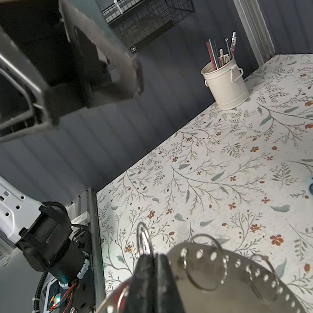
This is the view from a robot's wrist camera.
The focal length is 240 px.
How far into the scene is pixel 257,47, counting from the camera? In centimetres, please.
80.2 centimetres.
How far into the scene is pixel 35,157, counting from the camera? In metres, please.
0.726 metres.
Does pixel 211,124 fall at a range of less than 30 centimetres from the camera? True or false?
False.
